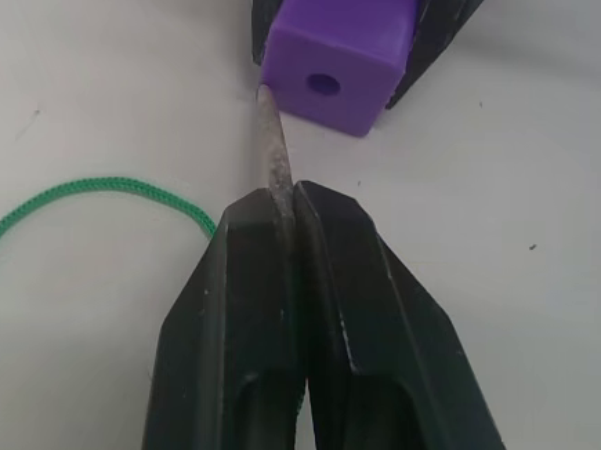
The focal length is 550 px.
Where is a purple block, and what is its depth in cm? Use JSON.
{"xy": [341, 31], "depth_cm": 12.4}
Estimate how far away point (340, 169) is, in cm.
13.6
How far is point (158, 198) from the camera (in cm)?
12.6
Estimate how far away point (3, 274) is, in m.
0.115
